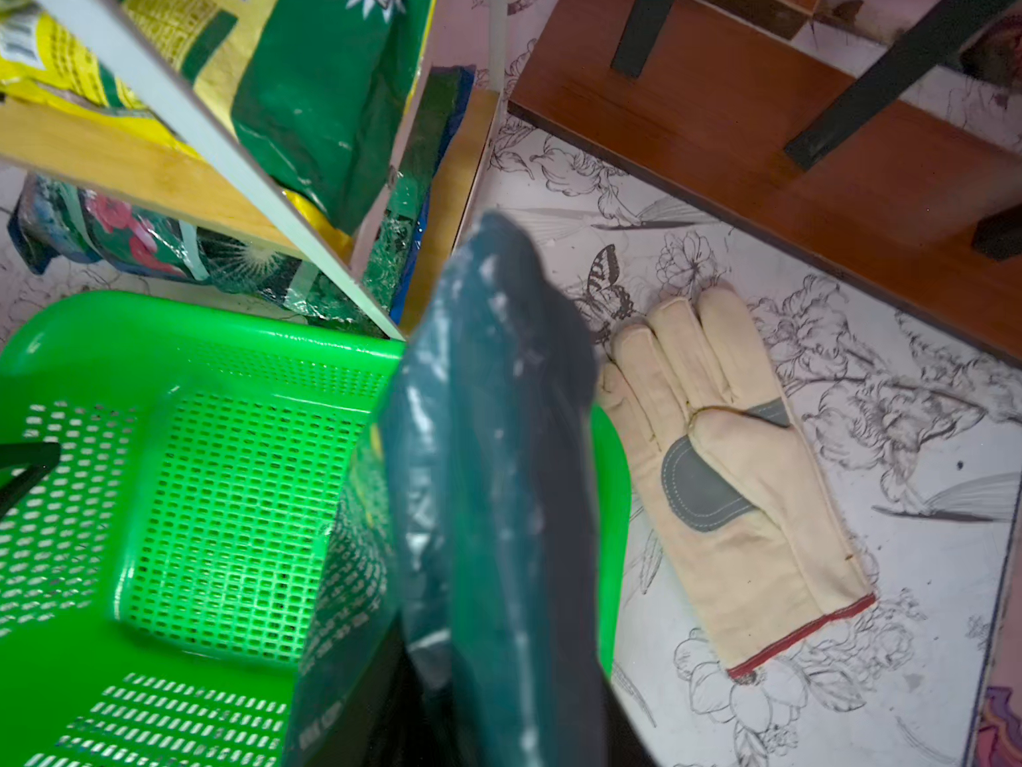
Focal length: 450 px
Does the cream glove fit in 68 millimetres of space side to side? Write 1 for yes and 0 for no. -> 0
Give me the range from the camera to the cream glove. -> 338 millimetres
Distance of the basket seen at column 107, row 649 relative to the cream glove seen at column 726, row 475? -> 467 millimetres
